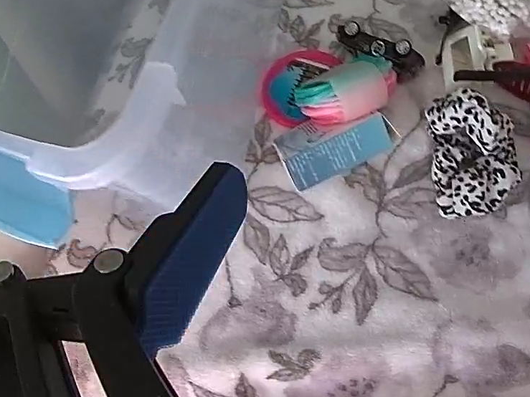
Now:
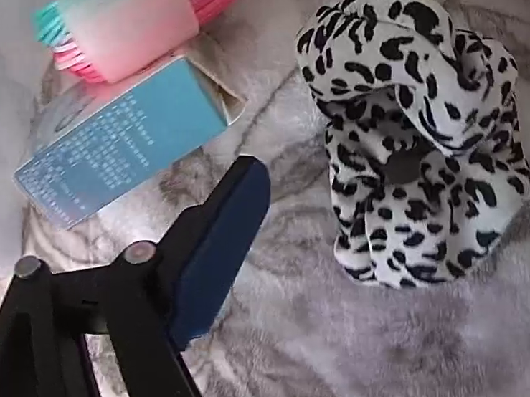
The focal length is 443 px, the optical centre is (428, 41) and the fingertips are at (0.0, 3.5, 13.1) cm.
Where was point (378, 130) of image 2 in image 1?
[458, 147]
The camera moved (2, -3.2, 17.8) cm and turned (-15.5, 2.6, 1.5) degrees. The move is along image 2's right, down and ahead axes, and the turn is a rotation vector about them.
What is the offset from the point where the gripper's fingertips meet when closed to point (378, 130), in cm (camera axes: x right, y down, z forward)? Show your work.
Same point in image 1: (458, 147)
Lens distortion: small
Corrected for the turn = (458, 147) rotated by (15.5, -2.6, -1.5) degrees = (438, 25)
Shift in y = 25 - 130 = -105 px
Pixels from centre = 25 - 41 = -16 px
Depth = (focal length * move down - pixels from centre * move ahead) / shift = (443 * (-3.2) - (-16) * 17.8) / (-105) = (-1417.6 - (-284.8)) / (-105) = -1132.8 / (-105) = 10.8 cm
Right of the camera = (x - centre x) * depth / focal length = (378 - 428) * 10.8 / 443 = -1.2 cm
Down from the camera = (y - centre y) * depth / focal length = (130 - 41) * 10.8 / 443 = 2.2 cm
Offset = (right, down, depth) - fingertips = (-1.2, 2.2, 10.8) - (0.0, 3.5, 13.1) = (-1.2, -1.3, -2.3) cm
If I closed now, would that point be between the fingertips? maybe
